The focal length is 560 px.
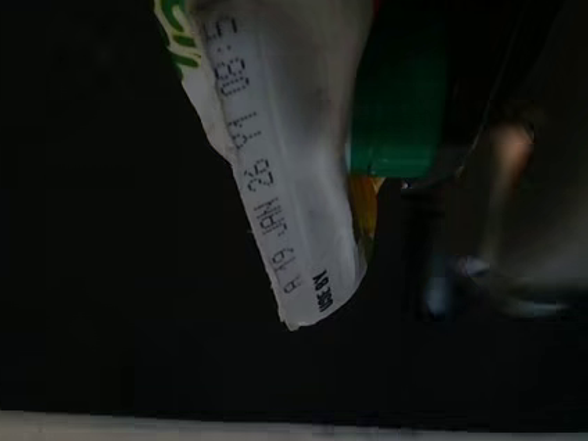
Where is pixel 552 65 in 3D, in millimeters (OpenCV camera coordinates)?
(71, -42, 154)

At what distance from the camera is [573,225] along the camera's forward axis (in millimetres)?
172

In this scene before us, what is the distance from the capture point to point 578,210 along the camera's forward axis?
16.6 centimetres

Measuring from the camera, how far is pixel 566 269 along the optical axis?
0.19 meters

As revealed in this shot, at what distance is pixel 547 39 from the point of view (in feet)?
0.50

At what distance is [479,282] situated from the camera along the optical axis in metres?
0.23

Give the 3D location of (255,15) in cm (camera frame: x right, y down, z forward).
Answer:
(-0.7, -3.7, 10.4)

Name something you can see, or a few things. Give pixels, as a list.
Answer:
- white carton (272, 131)
- green cap (402, 104)

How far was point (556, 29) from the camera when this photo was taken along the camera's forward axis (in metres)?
0.15

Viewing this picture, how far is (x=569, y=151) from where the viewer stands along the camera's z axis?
0.518 ft

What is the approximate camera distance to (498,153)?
18.2 centimetres
